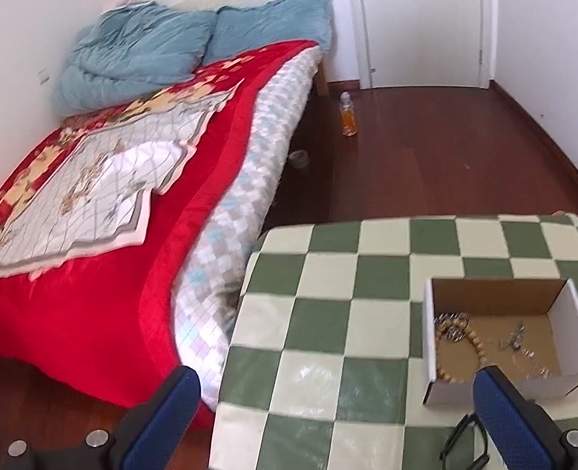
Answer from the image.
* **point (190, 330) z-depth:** 41.3 cm
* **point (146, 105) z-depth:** 134.5 cm
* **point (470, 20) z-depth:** 154.2 cm
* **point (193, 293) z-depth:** 44.3 cm
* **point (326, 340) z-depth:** 36.7 cm
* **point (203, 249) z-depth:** 49.9 cm
